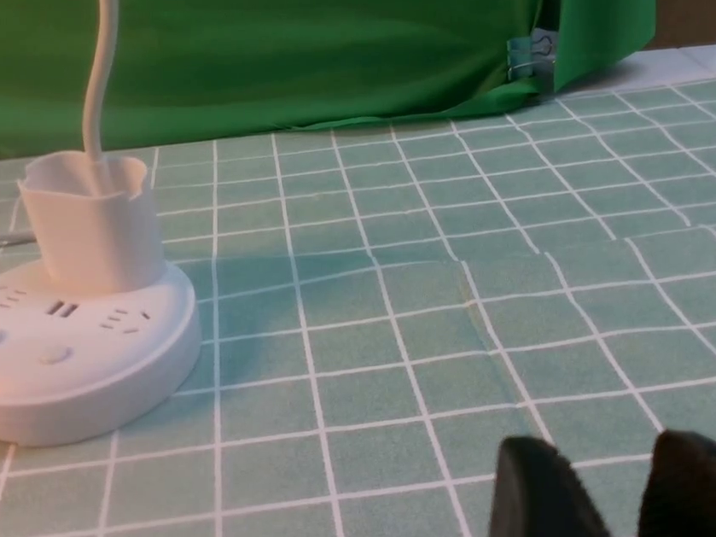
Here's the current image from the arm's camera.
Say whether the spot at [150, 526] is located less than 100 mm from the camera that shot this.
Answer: No
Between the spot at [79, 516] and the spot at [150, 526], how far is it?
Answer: 3.1 cm
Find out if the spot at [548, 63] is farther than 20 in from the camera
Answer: Yes
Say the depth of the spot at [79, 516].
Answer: 31.2 cm
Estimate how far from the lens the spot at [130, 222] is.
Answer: 37.7 cm
